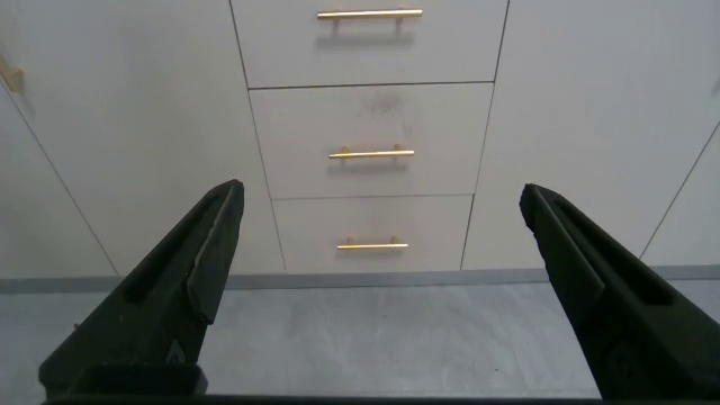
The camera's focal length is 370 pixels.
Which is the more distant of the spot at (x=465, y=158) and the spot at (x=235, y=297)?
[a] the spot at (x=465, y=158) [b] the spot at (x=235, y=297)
b
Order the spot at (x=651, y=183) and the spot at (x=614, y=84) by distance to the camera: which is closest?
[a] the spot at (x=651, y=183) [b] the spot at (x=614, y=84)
b
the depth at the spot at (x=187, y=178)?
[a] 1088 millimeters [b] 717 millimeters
b
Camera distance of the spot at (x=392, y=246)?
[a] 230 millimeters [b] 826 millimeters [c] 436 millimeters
b
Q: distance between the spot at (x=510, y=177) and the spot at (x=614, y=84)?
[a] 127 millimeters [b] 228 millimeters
b
